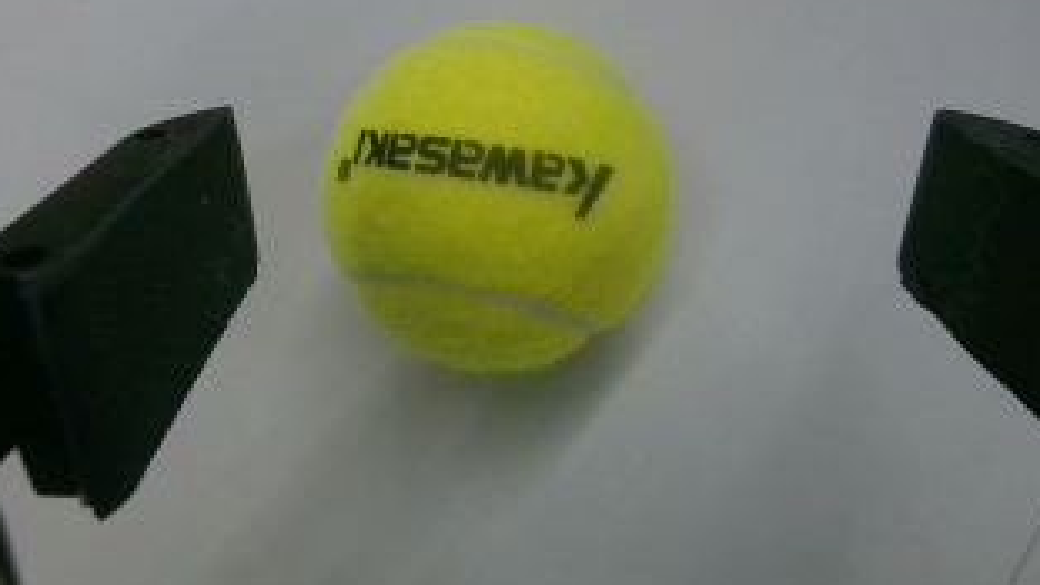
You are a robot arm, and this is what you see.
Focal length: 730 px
### The tennis ball at pixel [493, 178] width? [mm] Return JSON.
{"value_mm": 59}

### What's the camera's distance to the tennis ball at pixel [493, 178]? [mm] Return JSON.
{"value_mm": 111}

